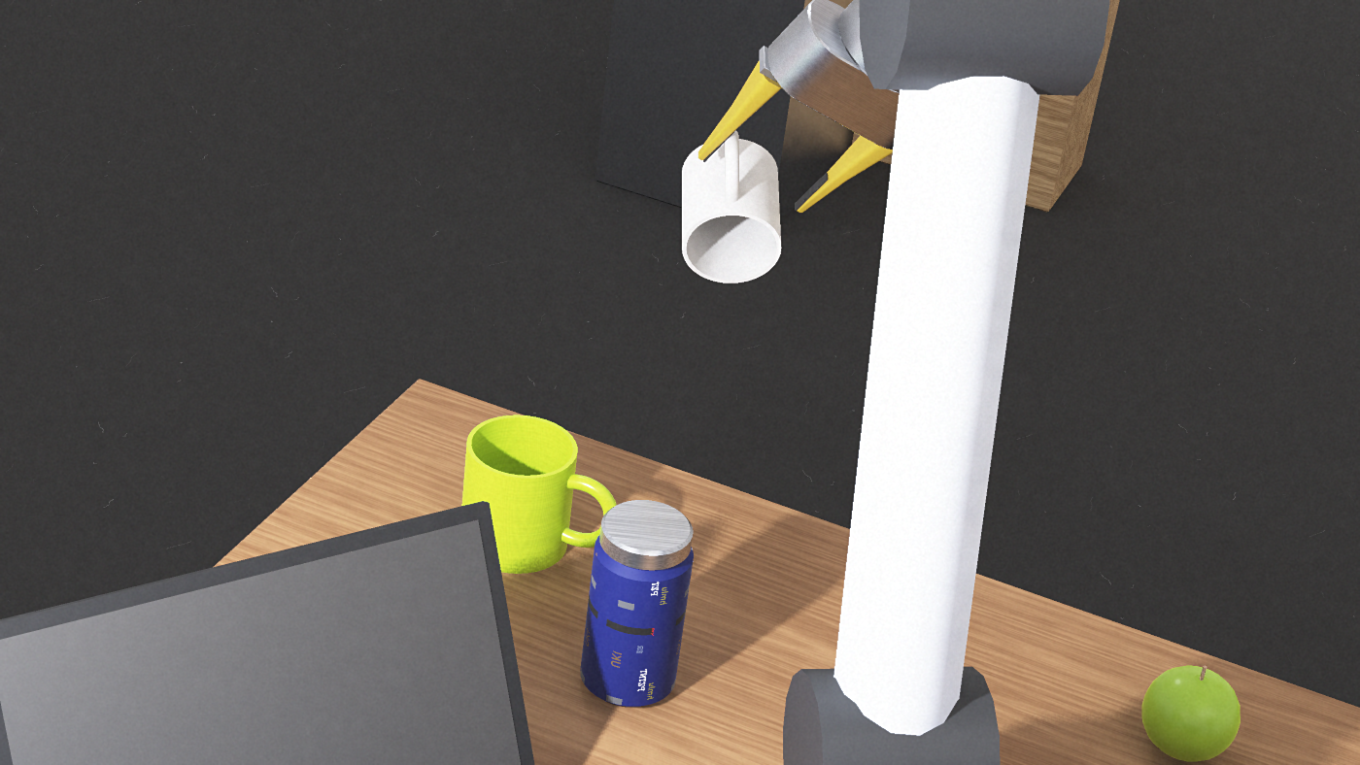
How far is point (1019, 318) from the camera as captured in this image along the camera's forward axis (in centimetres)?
339.4

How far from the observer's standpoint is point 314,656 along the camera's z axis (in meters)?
1.31

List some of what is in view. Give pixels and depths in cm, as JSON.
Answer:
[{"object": "mug", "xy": [528, 500], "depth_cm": 155.7}]

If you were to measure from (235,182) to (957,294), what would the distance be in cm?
245.0

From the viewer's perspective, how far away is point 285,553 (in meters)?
1.30

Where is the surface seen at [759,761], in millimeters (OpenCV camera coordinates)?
(49, 235, 1457)

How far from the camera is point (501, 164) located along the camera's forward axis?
3614 mm

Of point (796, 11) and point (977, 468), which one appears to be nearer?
point (977, 468)

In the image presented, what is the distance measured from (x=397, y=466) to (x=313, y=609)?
37.5 centimetres

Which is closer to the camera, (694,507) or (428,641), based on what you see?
(428,641)

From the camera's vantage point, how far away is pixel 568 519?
1600 mm

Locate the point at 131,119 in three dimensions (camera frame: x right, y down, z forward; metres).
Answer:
(-0.840, -0.403, 3.601)

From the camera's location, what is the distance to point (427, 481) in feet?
5.47

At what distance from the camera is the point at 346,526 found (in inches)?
63.47

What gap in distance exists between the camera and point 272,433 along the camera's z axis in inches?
115.80

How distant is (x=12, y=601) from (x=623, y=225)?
120.0 cm

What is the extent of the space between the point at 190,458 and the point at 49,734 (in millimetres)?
1663
